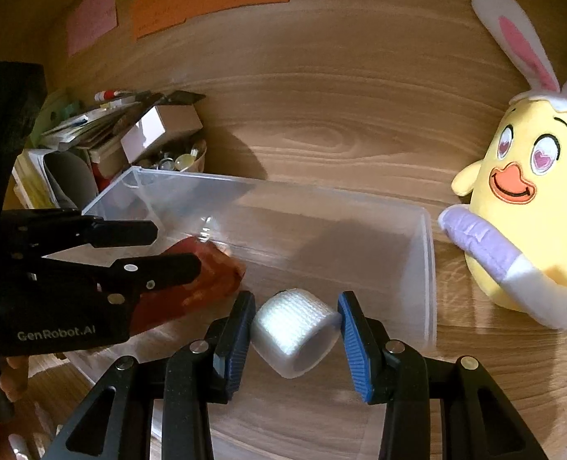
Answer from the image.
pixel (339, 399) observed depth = 13.1 cm.
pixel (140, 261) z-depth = 11.1 cm.
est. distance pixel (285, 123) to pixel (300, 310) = 21.9 cm.
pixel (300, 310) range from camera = 9.7 cm.
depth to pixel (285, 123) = 25.9 cm.
